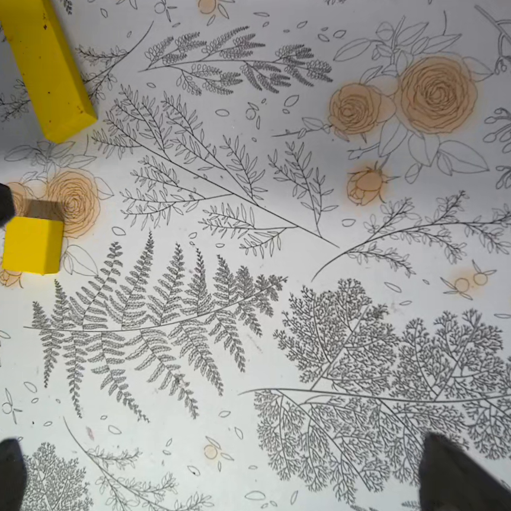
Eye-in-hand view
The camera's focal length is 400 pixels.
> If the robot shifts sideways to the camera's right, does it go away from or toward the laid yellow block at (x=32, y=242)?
Away from
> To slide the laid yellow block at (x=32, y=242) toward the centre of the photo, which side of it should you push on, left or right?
Left
